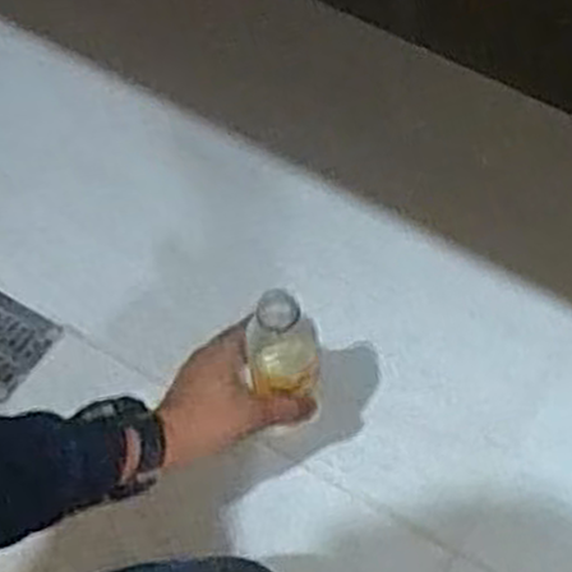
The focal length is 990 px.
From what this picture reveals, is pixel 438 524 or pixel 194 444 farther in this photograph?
pixel 438 524

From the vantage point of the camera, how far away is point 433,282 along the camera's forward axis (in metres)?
1.079

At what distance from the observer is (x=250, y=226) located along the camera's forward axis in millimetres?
1099

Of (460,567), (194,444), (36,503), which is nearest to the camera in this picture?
(36,503)

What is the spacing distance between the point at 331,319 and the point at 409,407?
0.126 metres

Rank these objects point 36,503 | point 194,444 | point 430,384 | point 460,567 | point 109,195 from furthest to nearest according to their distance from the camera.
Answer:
point 109,195 → point 430,384 → point 460,567 → point 194,444 → point 36,503

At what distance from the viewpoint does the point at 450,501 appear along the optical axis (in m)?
0.938

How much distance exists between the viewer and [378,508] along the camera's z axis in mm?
936

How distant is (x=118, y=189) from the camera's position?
1.164 meters

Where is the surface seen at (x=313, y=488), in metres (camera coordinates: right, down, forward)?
(0.027, 0.195, 0.950)

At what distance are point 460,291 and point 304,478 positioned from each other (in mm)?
278

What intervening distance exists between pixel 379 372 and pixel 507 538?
0.214 meters

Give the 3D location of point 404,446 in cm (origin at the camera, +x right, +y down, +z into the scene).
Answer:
(11.8, 16.0, 97.5)

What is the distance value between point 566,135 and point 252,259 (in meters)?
0.366

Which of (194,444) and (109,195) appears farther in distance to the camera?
(109,195)

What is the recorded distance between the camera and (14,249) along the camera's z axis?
1129 millimetres

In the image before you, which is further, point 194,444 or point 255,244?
point 255,244

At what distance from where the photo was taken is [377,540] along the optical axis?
0.919 metres

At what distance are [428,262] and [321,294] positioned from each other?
130 mm

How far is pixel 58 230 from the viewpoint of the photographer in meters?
1.140

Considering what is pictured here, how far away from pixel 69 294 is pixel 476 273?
1.457ft

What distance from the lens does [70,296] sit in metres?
1.086

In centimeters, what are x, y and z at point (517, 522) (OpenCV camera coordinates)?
(22.1, 22.7, 92.6)
